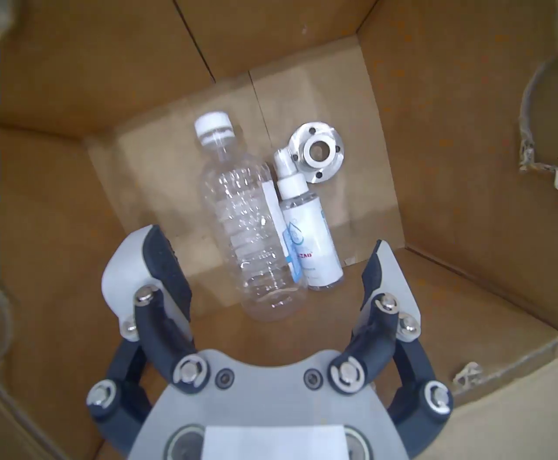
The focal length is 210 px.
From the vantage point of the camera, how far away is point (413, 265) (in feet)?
0.645

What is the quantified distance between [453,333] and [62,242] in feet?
0.926

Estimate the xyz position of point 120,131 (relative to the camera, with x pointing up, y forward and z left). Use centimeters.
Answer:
(9.9, 19.9, 15.0)

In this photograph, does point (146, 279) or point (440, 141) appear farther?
point (440, 141)

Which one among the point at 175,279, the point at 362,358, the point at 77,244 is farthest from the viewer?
the point at 77,244

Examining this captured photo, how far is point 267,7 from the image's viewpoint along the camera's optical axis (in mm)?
116

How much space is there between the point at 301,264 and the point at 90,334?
178 mm

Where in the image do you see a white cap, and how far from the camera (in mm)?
(212, 124), 163 mm

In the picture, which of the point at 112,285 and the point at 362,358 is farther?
the point at 112,285

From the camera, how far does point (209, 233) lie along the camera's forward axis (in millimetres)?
226

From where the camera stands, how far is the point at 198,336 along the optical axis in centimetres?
21.9

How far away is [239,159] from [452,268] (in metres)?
0.199

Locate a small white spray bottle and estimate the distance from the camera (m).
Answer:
(307, 235), 0.185 m

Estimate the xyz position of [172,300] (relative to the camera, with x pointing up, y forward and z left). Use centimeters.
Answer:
(-3.0, 8.8, 4.2)

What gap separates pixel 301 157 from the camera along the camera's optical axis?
193 millimetres

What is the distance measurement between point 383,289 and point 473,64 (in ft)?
0.416

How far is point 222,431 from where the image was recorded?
0.159 ft

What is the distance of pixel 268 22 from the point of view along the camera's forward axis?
130 mm

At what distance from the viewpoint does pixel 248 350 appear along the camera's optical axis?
0.177 m
